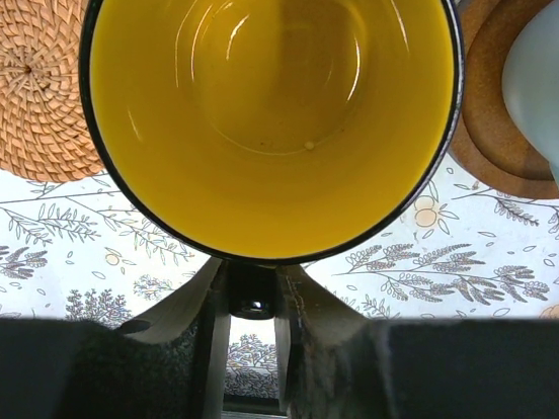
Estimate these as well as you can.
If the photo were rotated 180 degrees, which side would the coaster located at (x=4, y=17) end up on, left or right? right
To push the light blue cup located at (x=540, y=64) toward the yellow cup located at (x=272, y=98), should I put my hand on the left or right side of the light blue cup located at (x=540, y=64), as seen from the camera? right
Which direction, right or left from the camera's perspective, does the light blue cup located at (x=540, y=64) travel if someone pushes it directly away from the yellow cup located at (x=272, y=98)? right
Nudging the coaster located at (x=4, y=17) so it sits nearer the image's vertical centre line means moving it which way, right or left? right
